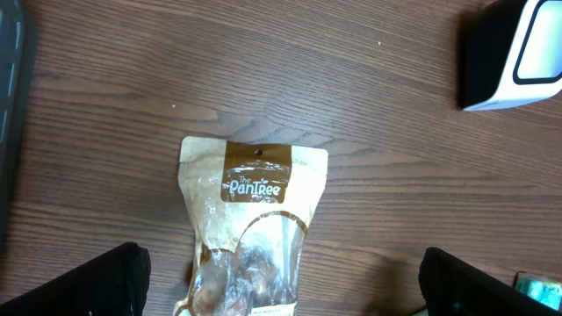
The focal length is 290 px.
Point 248,189 has a depth from the camera of 28.7cm.
Point 271,269 has a depth from the camera of 29.3cm.
Point 103,247 has a depth from the camera of 28.2cm.
Point 498,258 has a depth from the camera of 39.5cm.
Point 228,205 has a depth from the camera of 28.1cm.
